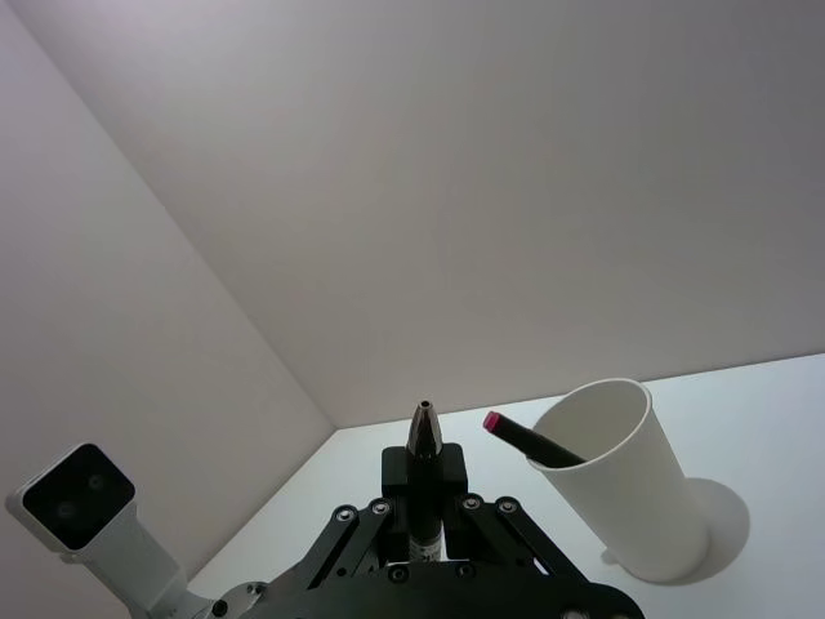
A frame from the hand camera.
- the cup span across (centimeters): 7.2
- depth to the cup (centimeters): 30.2
